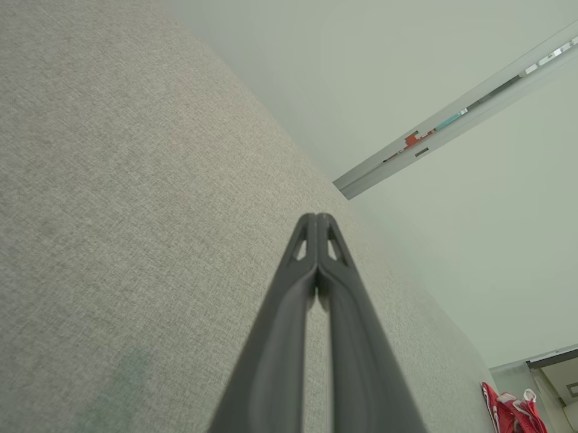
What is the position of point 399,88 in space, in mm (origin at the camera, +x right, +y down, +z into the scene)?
(249, -290, 634)

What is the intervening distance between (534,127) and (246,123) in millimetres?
676

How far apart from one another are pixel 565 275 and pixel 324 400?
989 mm

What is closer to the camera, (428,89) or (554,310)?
(428,89)

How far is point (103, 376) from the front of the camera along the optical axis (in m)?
0.143

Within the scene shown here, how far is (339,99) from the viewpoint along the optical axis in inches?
26.56

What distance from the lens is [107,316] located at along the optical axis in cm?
15.4

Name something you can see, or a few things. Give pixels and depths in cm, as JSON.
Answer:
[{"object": "small red garment", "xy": [509, 412], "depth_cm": 46.7}]

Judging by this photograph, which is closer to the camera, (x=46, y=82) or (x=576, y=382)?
(x=46, y=82)

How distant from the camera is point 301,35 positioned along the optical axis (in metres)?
0.618

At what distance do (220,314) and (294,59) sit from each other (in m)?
0.618

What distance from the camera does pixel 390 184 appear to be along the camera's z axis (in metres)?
0.770

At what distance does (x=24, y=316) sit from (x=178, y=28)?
13.82 inches

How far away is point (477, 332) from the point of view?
1.009 meters

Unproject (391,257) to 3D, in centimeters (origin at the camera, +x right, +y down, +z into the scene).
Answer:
(17.5, 7.0, 49.2)

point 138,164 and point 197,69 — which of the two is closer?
point 138,164

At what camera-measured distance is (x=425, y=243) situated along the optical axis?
0.848 metres

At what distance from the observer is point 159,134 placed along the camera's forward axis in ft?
0.766
